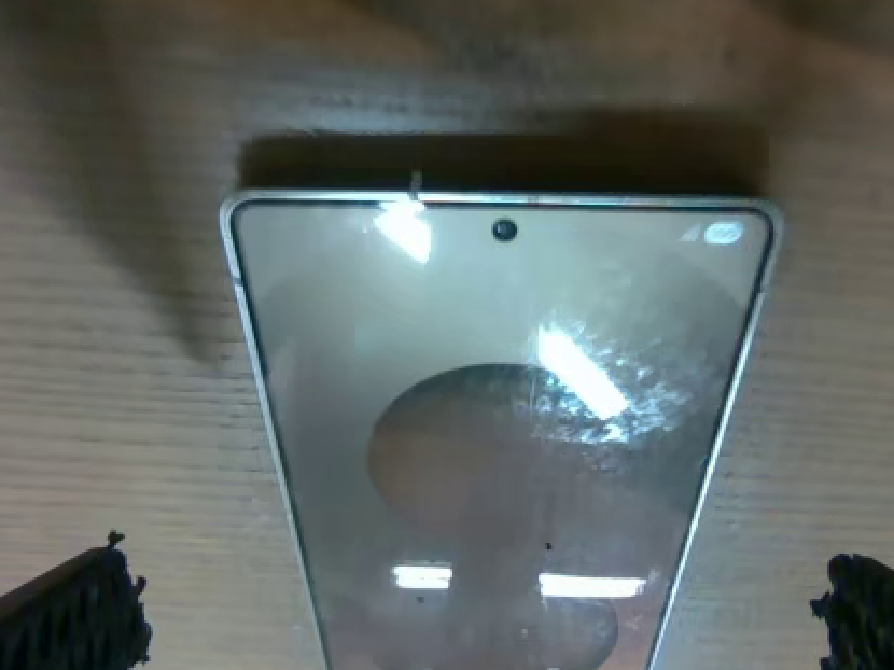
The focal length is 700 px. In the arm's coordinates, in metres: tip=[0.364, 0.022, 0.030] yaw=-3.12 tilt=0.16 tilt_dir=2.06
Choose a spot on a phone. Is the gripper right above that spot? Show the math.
Phone: pixel (500, 335)
Where the gripper would land: (481, 444)
Offset right in the image ≈ 0.002 m
Offset up in the image ≈ 0.023 m
Image right, in the arm's axes = (cos(yaw), sin(yaw)) = (cos(-3.12), sin(-3.12)) = (-1.000, -0.022)
Image up, in the arm's axes = (-sin(yaw), cos(yaw)) = (0.022, -1.000)
Move = offset right × image right + offset up × image up = 0.002 × (-1.000, -0.022) + 0.023 × (0.022, -1.000) = (-0.001, -0.023) m
Target = tip + move = (0.364, 0.022) + (-0.001, -0.023) = (0.363, -0.001) m
Distance to move = √((-0.001)² + (-0.023)²) = 0.023 m
Lined up (within 0.02 m)? 0.023 ≥ 0.02, so no
